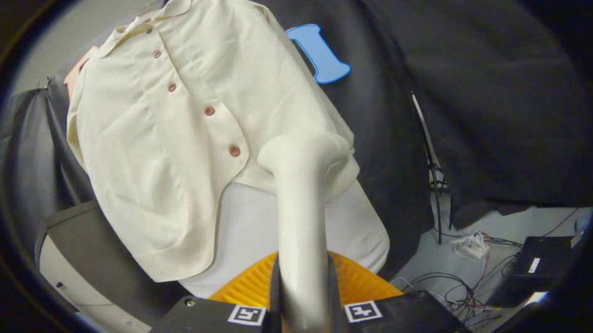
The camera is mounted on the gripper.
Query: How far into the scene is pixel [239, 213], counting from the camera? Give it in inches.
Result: 10.7 in
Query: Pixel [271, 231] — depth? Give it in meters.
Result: 0.277 m
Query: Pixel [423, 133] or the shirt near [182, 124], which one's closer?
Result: The shirt near [182, 124]
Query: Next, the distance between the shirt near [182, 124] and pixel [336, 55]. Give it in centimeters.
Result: 68.1 cm
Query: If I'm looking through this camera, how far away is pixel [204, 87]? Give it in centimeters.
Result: 26.5 cm
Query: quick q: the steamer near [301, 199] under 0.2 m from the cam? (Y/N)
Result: Y
